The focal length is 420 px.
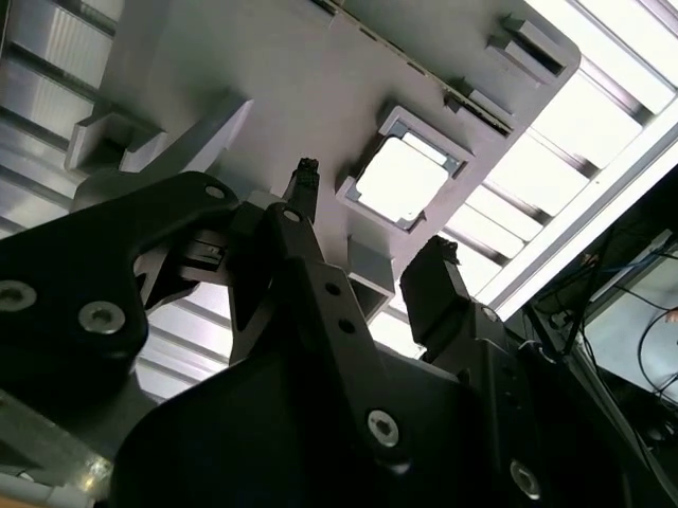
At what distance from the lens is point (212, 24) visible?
0.216m

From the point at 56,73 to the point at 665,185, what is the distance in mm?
1224

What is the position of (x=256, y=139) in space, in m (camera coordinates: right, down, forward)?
(-0.047, -0.067, 0.248)

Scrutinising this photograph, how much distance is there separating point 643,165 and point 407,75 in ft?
0.530

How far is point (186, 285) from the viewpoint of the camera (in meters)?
0.105

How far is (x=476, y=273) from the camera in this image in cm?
30.5

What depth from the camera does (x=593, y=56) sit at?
8.93 inches

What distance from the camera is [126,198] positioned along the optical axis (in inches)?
3.58

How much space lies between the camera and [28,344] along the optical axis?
5.6cm

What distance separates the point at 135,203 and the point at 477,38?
0.652ft

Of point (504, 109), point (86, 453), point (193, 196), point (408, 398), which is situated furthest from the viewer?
point (504, 109)

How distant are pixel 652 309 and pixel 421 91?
1.332 metres

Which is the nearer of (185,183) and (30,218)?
(185,183)

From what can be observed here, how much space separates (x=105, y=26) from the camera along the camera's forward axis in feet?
0.733

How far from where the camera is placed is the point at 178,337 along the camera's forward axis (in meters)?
0.345

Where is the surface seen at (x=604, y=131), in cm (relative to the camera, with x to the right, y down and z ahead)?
(16.0, -7.2, 24.9)

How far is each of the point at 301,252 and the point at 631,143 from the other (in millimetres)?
251

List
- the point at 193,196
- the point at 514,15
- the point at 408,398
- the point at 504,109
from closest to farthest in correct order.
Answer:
the point at 408,398 → the point at 193,196 → the point at 514,15 → the point at 504,109

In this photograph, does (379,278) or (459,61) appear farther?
(379,278)

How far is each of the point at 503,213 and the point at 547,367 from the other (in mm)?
193

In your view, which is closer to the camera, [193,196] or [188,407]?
[188,407]

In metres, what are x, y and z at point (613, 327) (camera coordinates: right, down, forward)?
(0.831, 0.227, 1.250)

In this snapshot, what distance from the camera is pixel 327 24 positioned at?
21.5 cm
